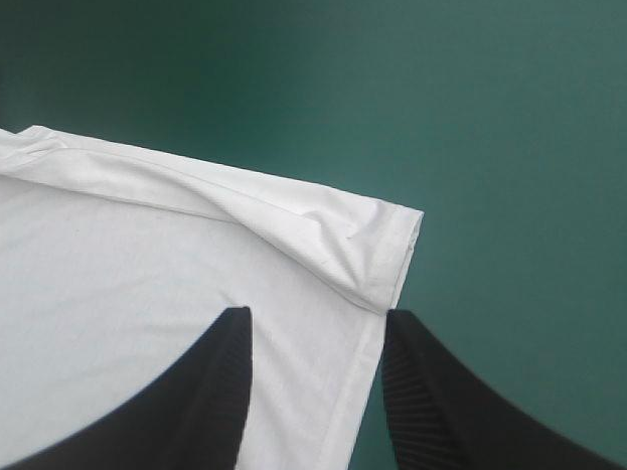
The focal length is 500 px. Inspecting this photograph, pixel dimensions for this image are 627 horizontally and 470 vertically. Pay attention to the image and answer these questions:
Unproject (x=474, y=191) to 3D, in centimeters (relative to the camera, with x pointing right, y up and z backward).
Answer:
(13.8, 3.7, -42.8)

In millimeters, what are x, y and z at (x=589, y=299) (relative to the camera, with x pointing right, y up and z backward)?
(216, -50, -396)

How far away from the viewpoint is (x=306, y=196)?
0.44m

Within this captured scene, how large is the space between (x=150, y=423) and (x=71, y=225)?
1.385 ft

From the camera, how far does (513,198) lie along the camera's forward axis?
0.42 m

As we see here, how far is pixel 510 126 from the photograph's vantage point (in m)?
0.44

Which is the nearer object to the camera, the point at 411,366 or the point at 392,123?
the point at 411,366

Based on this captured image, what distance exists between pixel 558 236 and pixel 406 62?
207mm

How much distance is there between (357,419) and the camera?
38.0 centimetres

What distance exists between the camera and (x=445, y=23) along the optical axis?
47.6 cm

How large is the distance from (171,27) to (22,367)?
34.6 cm

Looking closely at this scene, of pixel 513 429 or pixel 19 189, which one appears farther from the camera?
pixel 19 189

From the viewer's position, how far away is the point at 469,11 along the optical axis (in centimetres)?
47.7

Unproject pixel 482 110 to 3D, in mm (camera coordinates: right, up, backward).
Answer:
(153, 113, -448)

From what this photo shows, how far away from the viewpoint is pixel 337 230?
16.53 inches

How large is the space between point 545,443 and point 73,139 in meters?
0.50

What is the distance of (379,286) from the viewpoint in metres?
0.40

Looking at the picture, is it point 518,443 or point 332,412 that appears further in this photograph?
point 332,412

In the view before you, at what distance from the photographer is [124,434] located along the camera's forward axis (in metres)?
0.07

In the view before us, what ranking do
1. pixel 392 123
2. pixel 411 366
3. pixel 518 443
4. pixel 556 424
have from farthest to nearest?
pixel 392 123, pixel 556 424, pixel 411 366, pixel 518 443

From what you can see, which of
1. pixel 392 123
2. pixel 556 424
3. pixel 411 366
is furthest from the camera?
pixel 392 123

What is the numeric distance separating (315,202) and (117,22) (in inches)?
11.50

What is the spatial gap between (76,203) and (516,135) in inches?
15.69
